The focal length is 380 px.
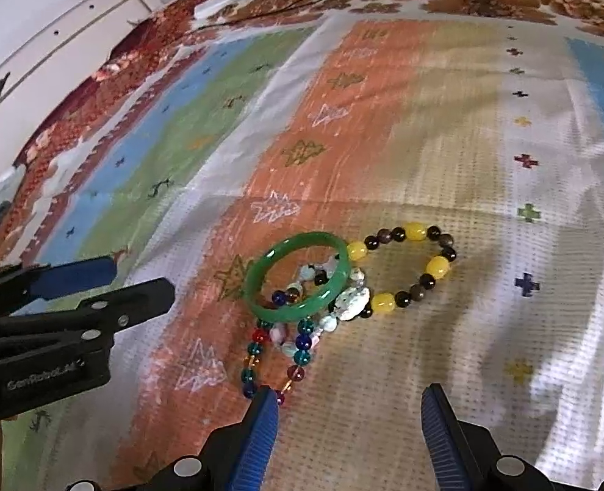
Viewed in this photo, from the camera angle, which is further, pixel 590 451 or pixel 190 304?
pixel 190 304

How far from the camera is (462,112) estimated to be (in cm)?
30.8

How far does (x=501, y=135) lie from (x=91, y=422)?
39.4 centimetres

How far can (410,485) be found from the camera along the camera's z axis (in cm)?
14.7

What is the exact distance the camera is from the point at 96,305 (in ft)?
0.447

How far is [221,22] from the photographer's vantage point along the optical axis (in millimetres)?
742

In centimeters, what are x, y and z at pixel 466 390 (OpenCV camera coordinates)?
(8.3, 7.3, 16.8)

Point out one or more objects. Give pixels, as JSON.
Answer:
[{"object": "multicoloured glass-bead bracelet", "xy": [251, 374]}, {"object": "white cabinet", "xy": [69, 30]}, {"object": "green bangle", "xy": [259, 280]}, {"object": "yellow-and-brown bead bracelet", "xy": [435, 267]}]

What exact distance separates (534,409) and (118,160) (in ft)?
1.707

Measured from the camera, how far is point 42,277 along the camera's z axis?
175 mm

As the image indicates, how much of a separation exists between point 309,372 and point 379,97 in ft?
0.930

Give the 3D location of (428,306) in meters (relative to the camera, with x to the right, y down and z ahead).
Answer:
(0.073, 0.034, 0.205)

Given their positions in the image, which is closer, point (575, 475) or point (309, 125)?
point (575, 475)

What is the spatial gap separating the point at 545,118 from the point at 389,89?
160 mm

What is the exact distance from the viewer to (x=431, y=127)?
30.4cm

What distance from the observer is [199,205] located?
329 mm

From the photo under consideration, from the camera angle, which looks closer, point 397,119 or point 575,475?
point 575,475

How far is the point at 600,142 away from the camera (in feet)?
0.800
